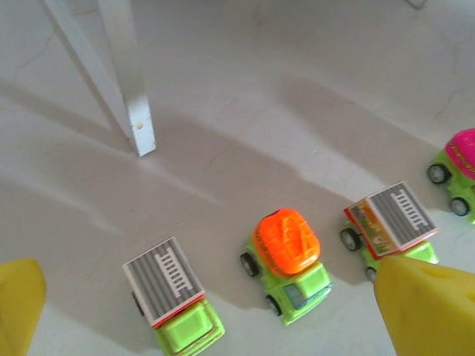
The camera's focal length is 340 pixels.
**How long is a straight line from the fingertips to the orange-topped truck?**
Something like 7.2 cm.

